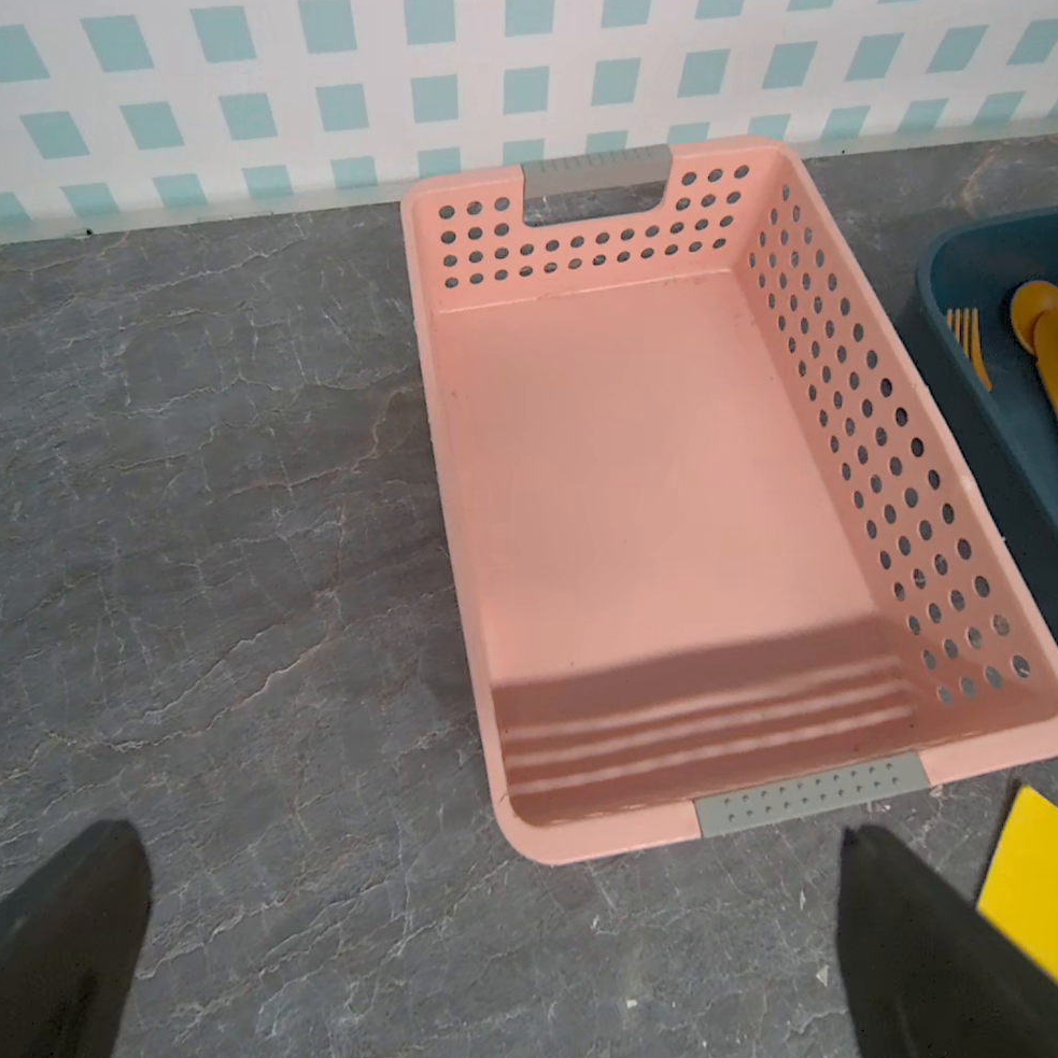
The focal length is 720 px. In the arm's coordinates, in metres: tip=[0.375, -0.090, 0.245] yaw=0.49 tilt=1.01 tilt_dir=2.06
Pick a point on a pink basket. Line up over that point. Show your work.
Pink basket: pixel (755, 629)
Where the gripper would land: (479, 907)
Gap right in the picture ≈ 0.132 m
Gap up in the picture ≈ 0.107 m
Picture right, in the arm's axes = (cos(yaw), sin(yaw)) = (cos(0.49), sin(0.49)) = (0.882, 0.471)
Picture up, in the arm's axes = (-sin(yaw), cos(yaw)) = (-0.471, 0.882)
Move = gap right × picture right + gap up × picture up = 0.132 × (0.882, 0.471) + 0.107 × (-0.471, 0.882) = (0.066, 0.157) m
New position = tip + move = (0.375, -0.090) + (0.066, 0.157) = (0.441, 0.067) m
Length of the move = √(0.066² + 0.157²) = 0.170 m
Lined up before the move (within 0.02 m)? 0.170 ≥ 0.02, so no
